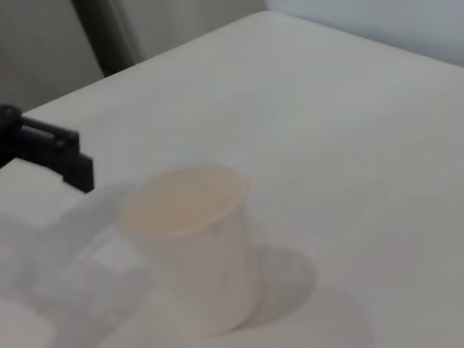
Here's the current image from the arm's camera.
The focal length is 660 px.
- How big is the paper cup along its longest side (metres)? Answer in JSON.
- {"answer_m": 0.097}
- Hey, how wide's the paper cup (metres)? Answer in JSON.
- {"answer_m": 0.063}
